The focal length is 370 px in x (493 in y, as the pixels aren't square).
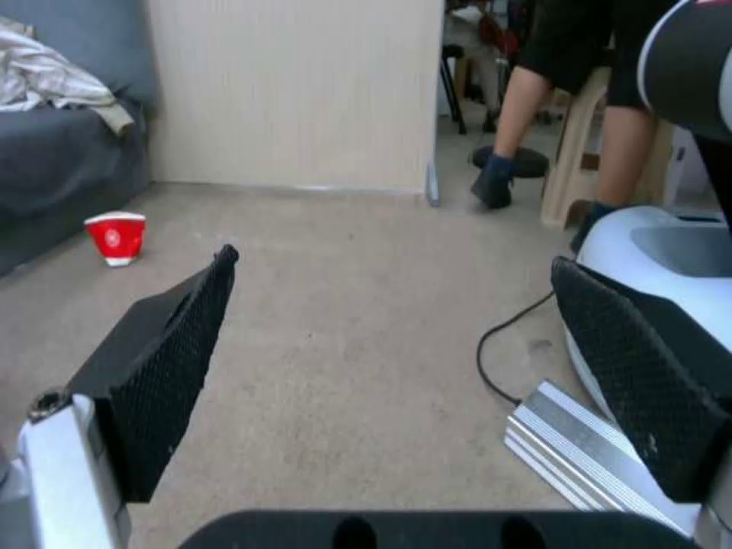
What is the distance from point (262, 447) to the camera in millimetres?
594

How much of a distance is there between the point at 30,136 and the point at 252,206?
2.071 feet

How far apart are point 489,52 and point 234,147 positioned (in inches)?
64.92

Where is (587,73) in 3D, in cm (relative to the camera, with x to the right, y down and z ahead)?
(67.9, -46.7, 114.6)

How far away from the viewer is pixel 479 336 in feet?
2.69

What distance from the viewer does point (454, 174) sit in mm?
1771

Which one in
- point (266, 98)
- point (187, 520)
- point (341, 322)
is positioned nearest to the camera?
point (187, 520)

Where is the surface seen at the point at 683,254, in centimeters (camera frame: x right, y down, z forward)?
(53.7, -2.6, 62.9)

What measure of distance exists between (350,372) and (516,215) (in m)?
0.94

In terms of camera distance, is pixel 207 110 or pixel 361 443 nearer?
pixel 361 443

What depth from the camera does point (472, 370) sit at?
2.426ft

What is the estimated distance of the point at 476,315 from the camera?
0.88 metres

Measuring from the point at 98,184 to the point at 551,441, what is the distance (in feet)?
4.59

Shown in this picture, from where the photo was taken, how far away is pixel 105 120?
1.23 metres

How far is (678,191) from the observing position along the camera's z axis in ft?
4.11

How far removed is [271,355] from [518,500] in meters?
0.49

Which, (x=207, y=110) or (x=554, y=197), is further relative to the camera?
(x=207, y=110)

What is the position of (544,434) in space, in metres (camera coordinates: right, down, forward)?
(0.258, 0.176, 0.545)

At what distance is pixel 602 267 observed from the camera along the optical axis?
63.9 cm

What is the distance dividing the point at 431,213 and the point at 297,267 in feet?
1.85

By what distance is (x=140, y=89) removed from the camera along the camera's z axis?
137.6cm

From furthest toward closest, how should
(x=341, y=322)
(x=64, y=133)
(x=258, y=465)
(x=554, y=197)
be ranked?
(x=554, y=197) → (x=64, y=133) → (x=341, y=322) → (x=258, y=465)

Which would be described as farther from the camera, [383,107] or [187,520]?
[383,107]
